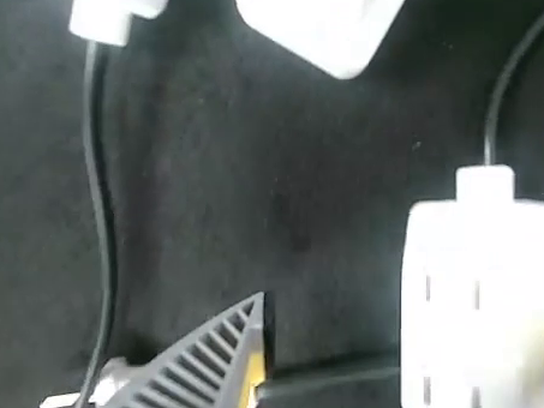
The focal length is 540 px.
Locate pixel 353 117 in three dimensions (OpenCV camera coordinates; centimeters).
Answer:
(1.9, -2.0, 12.7)

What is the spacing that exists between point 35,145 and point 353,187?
0.077m

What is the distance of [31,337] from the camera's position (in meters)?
0.146

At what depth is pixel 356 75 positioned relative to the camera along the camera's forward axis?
0.124 m

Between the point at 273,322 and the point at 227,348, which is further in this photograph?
the point at 273,322

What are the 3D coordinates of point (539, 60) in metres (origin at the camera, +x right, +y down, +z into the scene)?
(0.059, -0.032, 0.121)

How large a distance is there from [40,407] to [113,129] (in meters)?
0.079

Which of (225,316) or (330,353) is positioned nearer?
(225,316)

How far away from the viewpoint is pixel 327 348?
0.139 metres

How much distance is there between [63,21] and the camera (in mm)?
129

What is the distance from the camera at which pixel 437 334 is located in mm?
115

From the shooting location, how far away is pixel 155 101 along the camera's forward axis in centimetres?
13.1

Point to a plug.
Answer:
[108, 383]

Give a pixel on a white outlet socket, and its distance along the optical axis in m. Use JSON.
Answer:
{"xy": [479, 318], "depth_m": 0.110}

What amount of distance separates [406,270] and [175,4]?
0.258 feet

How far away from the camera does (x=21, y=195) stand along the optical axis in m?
0.138

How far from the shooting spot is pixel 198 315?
141 millimetres

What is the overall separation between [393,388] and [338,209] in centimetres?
5.0
